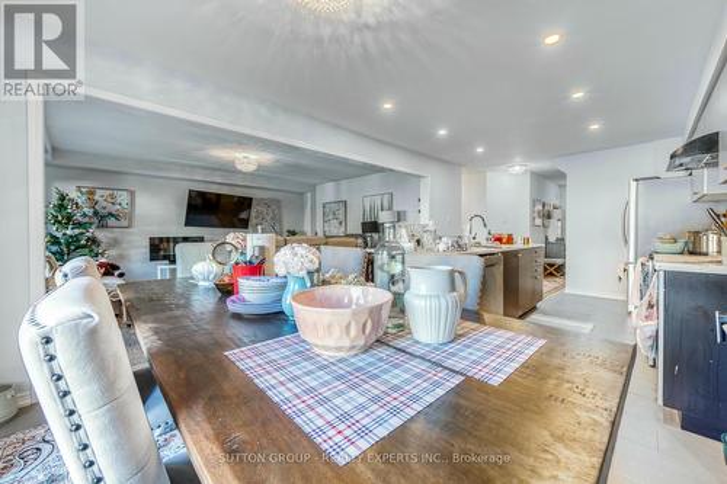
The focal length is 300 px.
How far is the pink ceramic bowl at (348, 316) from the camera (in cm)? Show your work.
Edges: (291, 303), (391, 303)
Actual span ≈ 24.3 cm
Span in pixels = 391 − 291 = 100 px
Distance from the camera = focal length × actual span / span in pixels = 300 × 24.3 / 100 = 72.9 cm
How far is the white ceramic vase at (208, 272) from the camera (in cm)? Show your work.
Edges: (191, 271), (222, 271)
Actual span ≈ 19.4 cm
Span in pixels = 222 − 191 = 31 px
Distance from the camera = focal length × actual span / span in pixels = 300 × 19.4 / 31 = 187.7 cm
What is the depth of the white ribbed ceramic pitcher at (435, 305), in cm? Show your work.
Edges: (435, 265), (435, 344)
Actual span ≈ 21.6 cm
Span in pixels = 344 − 265 = 79 px
Distance from the camera = focal length × actual span / span in pixels = 300 × 21.6 / 79 = 82.0 cm
